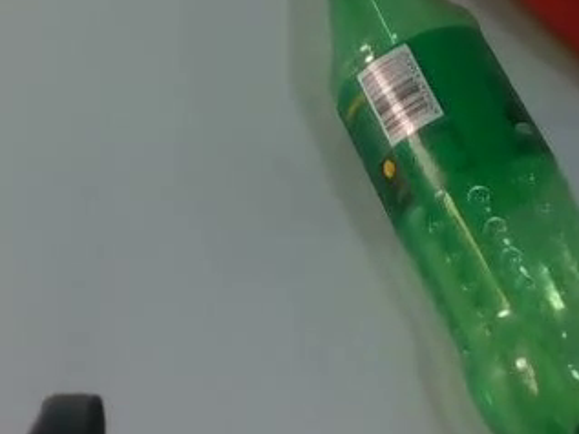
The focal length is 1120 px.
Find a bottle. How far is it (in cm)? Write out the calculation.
Location: (561, 356)
Endpoints: (389, 214), (542, 137)
Size in pixels = sqrt((542 - 389)^2 + (214 - 137)^2) = 171 px
Physical size: about 6.1 cm
Depth = focal length * physical size / size in pixels = 1120 * 6.1 / 171 = 40.0 cm
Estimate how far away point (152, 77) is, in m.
0.474
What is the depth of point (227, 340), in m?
0.421
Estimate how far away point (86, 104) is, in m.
0.466
